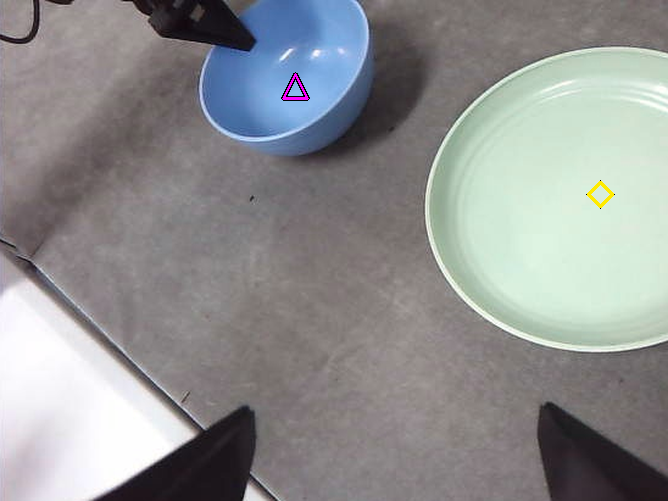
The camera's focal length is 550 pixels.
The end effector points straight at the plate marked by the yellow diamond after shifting 13 cm to the right and 0 cm up.
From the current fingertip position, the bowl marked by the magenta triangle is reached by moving 8 cm to the left, 7 cm up and 38 cm forward.
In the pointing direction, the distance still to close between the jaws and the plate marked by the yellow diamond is 24 cm.
